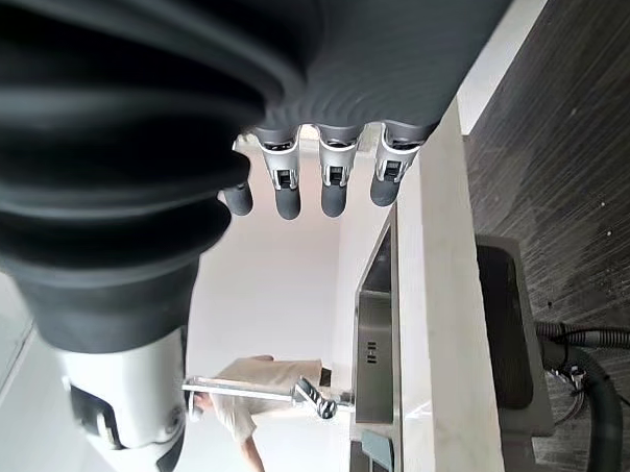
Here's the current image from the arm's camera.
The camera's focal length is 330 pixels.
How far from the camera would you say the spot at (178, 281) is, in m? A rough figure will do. 0.06 m
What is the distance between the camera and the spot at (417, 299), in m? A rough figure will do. 0.35 m
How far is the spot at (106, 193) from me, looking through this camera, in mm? 47 mm
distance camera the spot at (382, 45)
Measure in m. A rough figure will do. 0.07 m
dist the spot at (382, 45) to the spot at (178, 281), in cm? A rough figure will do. 6 cm
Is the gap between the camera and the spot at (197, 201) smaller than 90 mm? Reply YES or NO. YES
